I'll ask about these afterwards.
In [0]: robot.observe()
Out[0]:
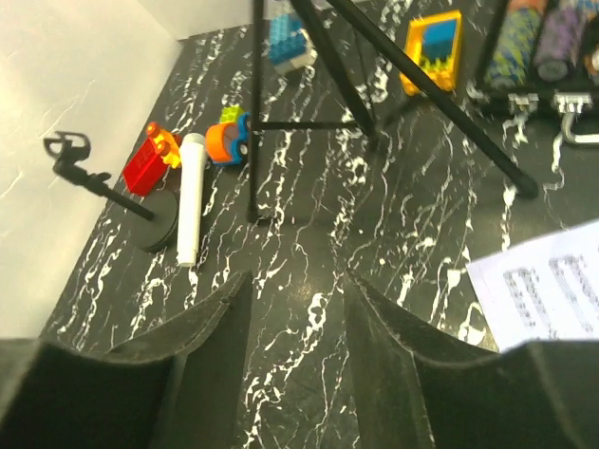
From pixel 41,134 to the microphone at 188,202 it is 35.3 cm.
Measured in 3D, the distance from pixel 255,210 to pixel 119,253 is 30.7 cm.
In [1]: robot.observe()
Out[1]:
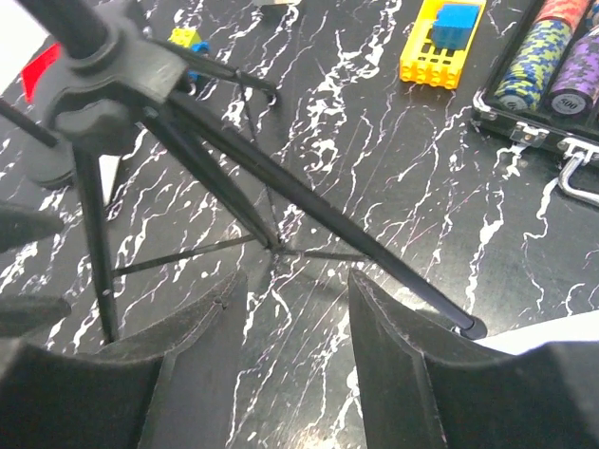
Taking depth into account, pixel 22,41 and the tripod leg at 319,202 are 70.2 cm apart.
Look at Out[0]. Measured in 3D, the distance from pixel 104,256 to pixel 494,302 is 65.0 cm.
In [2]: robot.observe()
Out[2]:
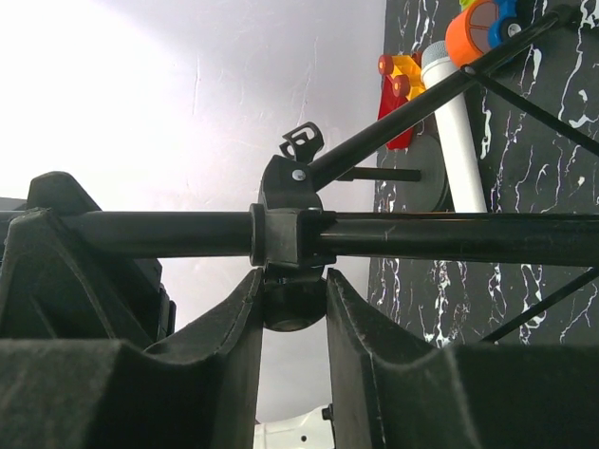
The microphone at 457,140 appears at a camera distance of 41.3 cm.
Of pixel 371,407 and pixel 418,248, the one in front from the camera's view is pixel 371,407.
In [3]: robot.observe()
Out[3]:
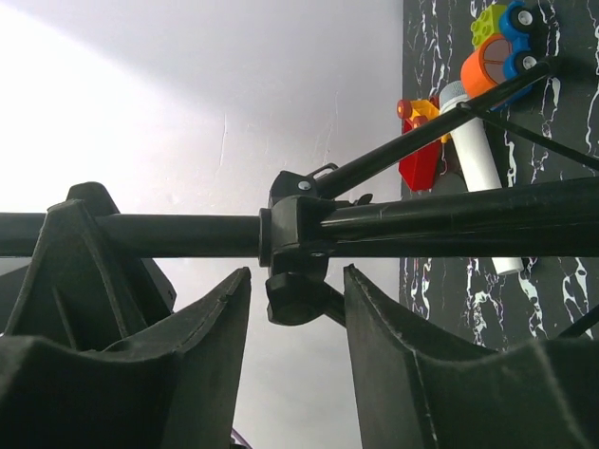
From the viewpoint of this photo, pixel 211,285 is 69.3 cm away.
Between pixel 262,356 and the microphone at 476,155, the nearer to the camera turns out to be the microphone at 476,155.
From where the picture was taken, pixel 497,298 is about 41.5 cm away.
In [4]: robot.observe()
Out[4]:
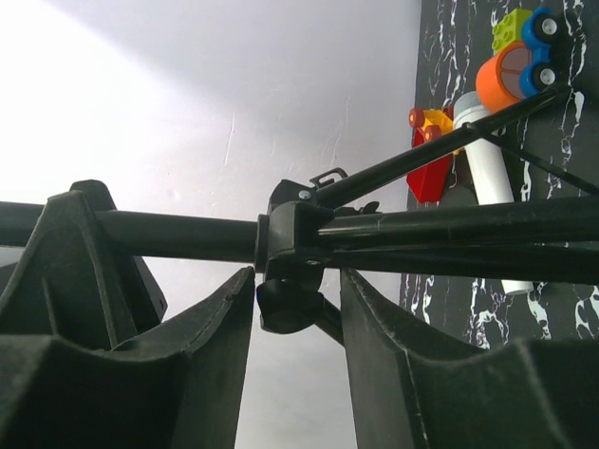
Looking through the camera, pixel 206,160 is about 67.4 cm away.
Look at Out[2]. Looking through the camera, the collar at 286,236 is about 13.2 cm away.
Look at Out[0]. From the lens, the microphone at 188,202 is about 59.1 cm away.
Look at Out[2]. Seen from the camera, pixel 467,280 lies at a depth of 43.8 cm.
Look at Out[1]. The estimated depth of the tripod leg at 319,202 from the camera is 20.1 cm.
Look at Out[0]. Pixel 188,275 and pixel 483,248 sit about 41.1 cm from each other.
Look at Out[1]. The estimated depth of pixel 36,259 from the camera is 45.5 cm.
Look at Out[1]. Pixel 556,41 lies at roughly 35.6 cm from the camera.
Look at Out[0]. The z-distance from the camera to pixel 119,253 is 67.2 cm.
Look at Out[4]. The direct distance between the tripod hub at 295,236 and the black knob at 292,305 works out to 2.7 cm.
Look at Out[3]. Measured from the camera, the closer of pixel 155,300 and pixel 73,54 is pixel 155,300.
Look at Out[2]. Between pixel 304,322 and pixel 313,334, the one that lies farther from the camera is pixel 313,334.
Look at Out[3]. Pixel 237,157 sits 69.5 cm from the camera.
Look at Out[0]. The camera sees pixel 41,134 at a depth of 69.8 cm.
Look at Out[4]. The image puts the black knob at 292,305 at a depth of 14.2 cm.
